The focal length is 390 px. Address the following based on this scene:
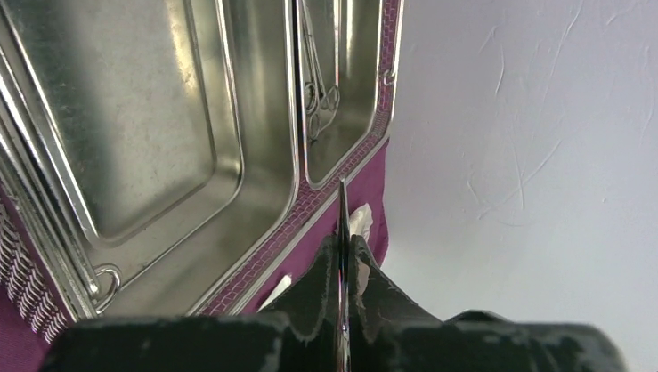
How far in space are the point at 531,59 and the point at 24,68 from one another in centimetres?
60.2

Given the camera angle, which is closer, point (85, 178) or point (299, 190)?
point (85, 178)

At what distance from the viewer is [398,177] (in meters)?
0.744

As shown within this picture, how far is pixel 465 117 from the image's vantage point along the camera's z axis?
2.094 feet

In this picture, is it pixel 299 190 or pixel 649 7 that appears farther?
pixel 649 7

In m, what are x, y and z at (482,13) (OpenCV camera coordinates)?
(0.228, -0.256, 0.562)

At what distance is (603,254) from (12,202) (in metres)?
0.780

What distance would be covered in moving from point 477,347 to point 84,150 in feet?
0.627

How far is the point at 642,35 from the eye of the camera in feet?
1.608

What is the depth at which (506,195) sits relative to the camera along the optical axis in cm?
66.6

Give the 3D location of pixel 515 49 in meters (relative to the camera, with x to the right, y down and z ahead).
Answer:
(0.280, -0.205, 0.563)

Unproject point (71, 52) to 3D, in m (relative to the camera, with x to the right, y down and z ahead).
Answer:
(-0.105, -0.055, 0.162)

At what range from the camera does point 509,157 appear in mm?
635

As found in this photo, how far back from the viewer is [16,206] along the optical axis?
100 mm

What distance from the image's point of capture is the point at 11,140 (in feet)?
0.312

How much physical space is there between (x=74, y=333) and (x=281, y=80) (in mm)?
223

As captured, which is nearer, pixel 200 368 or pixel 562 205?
pixel 200 368

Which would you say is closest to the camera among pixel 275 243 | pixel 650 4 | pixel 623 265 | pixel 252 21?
pixel 252 21

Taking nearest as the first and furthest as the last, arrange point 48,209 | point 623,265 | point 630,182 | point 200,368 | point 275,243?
point 200,368, point 48,209, point 275,243, point 630,182, point 623,265

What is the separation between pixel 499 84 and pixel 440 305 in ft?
1.629

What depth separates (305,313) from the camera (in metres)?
0.075

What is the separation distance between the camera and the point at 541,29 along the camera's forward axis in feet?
1.765

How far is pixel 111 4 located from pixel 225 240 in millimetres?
145
